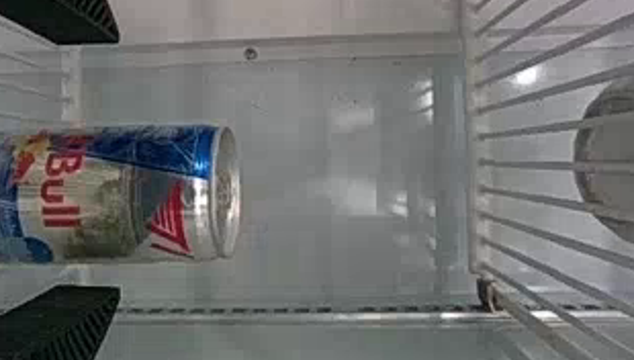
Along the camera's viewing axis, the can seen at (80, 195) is 14.5cm out.
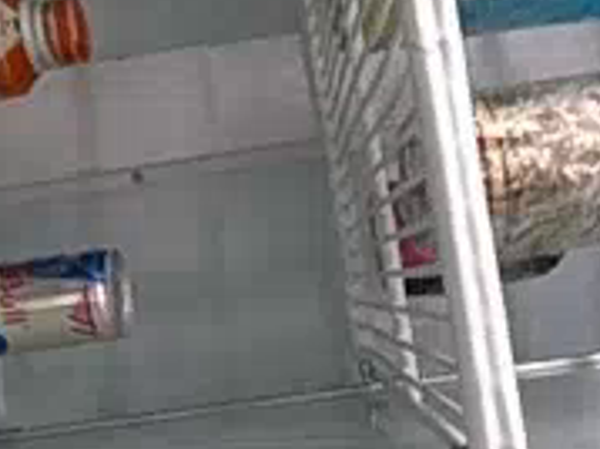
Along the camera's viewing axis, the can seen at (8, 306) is 37.6cm out.
